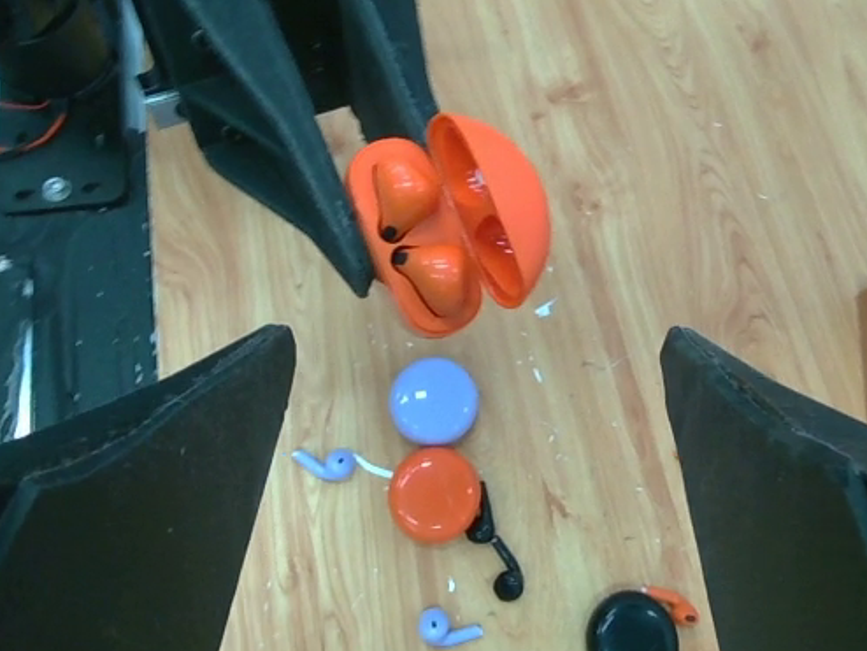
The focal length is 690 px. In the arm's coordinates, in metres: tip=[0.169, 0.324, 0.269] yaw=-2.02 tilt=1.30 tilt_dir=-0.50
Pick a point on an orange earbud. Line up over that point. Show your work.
Orange earbud: at (408, 188)
Spot straight below the gripper: (401, 475)
Gap right in the image ≈ -0.017 m
Gap up in the image ≈ 0.032 m
Image right, in the arm's axes = (cos(yaw), sin(yaw)) = (cos(-2.02), sin(-2.02)) = (-0.434, -0.901)
Image up, in the arm's axes = (-sin(yaw), cos(yaw)) = (0.901, -0.434)
Move = gap right × image right + gap up × image up = -0.017 × (-0.434, -0.901) + 0.032 × (0.901, -0.434) = (0.036, 0.001) m
Goal = tip + move = (0.169, 0.324) + (0.036, 0.001) = (0.205, 0.325) m
Distance to move = √(0.036² + 0.001²) = 0.036 m
Lined up before moving (within 0.02 m)? 0.036 ≥ 0.02, so no
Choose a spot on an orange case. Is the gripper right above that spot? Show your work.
Orange case: at (488, 220)
Spot straight below the gripper: (401, 475)
Gap right in the image ≈ 0.001 m
Gap up in the image ≈ 0.027 m
Image right, in the arm's axes = (cos(yaw), sin(yaw)) = (cos(-2.02), sin(-2.02)) = (-0.434, -0.901)
Image up, in the arm's axes = (-sin(yaw), cos(yaw)) = (0.901, -0.434)
Move = gap right × image right + gap up × image up = 0.001 × (-0.434, -0.901) + 0.027 × (0.901, -0.434) = (0.024, -0.013) m
Goal = tip + move = (0.169, 0.324) + (0.024, -0.013) = (0.193, 0.311) m
Distance to move = √(0.024² + (-0.013)²) = 0.027 m
Lined up (within 0.02 m)? 0.027 ≥ 0.02, so no
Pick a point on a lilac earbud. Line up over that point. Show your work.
Lilac earbud: at (434, 627)
Spot straight below the gripper: (401, 475)
Gap right in the image ≈ 0.022 m
Gap up in the image ≈ -0.073 m
Image right, in the arm's axes = (cos(yaw), sin(yaw)) = (cos(-2.02), sin(-2.02)) = (-0.434, -0.901)
Image up, in the arm's axes = (-sin(yaw), cos(yaw)) = (0.901, -0.434)
Move = gap right × image right + gap up × image up = 0.022 × (-0.434, -0.901) + (-0.073) × (0.901, -0.434) = (-0.075, 0.012) m
Goal = tip + move = (0.169, 0.324) + (-0.075, 0.012) = (0.094, 0.336) m
Distance to move = √((-0.075)² + 0.012²) = 0.076 m
Lined up before moving (within 0.02 m)? 0.076 ≥ 0.02, so no
